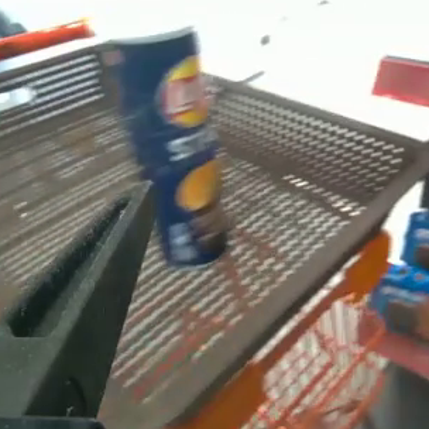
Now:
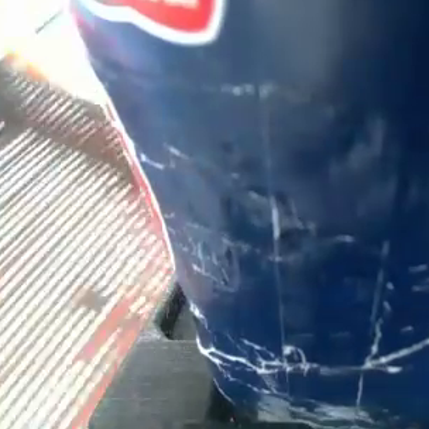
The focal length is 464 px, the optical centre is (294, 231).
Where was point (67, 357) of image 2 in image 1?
hidden
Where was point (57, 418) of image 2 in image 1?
hidden
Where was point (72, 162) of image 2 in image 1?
hidden
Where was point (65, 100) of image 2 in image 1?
hidden
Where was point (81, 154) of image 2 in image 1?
hidden
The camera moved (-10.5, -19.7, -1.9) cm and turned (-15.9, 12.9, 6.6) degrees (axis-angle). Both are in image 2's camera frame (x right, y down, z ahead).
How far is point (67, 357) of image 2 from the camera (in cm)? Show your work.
Match in image 1: hidden, so can't triangulate
Depth by eye ~ 42.5 cm
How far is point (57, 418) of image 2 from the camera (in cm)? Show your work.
Match in image 1: hidden, so can't triangulate
Depth by eye ~ 40.2 cm
